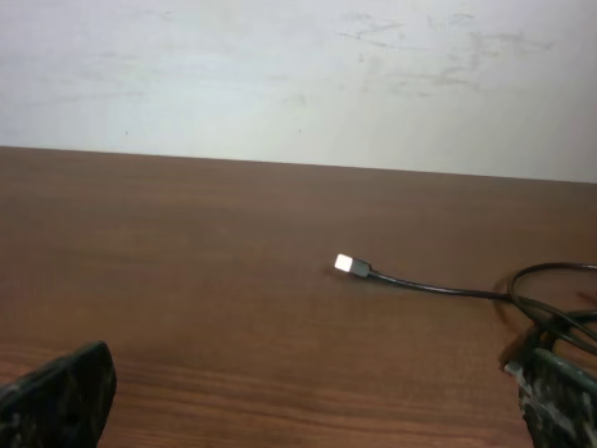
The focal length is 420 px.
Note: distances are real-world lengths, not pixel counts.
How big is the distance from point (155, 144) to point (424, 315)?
1.573ft

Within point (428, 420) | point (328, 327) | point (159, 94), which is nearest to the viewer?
point (428, 420)

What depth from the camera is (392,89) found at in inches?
21.88

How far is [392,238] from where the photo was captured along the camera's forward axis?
455 mm

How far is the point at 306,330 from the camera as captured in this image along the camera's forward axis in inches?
13.22

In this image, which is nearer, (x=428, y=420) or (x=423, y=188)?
(x=428, y=420)

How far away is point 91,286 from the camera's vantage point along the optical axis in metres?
0.384

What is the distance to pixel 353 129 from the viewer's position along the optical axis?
591mm

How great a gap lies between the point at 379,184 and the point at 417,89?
0.137 m

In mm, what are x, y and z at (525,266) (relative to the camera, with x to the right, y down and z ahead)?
(230, 43, 408)

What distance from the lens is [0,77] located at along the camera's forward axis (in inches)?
24.54

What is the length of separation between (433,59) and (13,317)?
53.1cm

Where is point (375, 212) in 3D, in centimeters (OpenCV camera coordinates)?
(9.5, -1.4, 50.4)

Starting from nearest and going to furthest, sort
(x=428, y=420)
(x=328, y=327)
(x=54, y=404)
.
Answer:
(x=54, y=404) → (x=428, y=420) → (x=328, y=327)

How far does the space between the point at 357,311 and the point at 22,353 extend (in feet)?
0.846

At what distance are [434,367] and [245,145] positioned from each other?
43.2 centimetres

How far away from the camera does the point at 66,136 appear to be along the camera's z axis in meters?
0.657

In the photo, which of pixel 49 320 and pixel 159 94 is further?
pixel 159 94

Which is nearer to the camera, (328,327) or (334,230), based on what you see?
(328,327)

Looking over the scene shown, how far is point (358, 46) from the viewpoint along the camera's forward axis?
0.535 meters

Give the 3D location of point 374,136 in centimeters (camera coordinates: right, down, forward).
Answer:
(11.0, -12.5, 59.3)

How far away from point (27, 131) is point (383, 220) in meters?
0.564

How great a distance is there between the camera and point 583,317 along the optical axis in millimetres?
338
